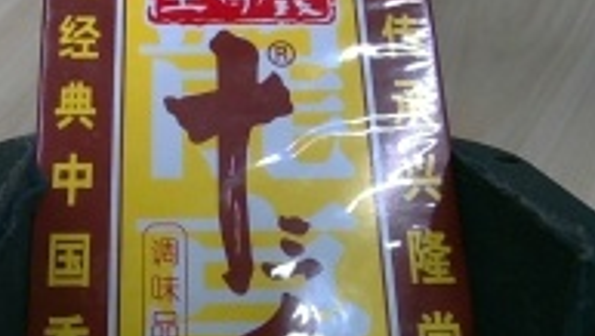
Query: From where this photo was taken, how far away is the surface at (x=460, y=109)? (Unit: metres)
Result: 0.213
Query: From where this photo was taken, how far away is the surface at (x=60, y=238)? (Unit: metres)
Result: 0.076
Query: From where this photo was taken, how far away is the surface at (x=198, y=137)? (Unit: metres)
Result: 0.082
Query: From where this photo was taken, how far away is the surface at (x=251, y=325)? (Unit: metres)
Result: 0.077
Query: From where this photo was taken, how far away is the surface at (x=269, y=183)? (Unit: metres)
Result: 0.082
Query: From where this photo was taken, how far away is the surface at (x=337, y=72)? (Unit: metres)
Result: 0.088
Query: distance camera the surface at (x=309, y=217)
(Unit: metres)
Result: 0.082
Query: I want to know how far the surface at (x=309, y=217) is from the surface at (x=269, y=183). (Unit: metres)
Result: 0.006
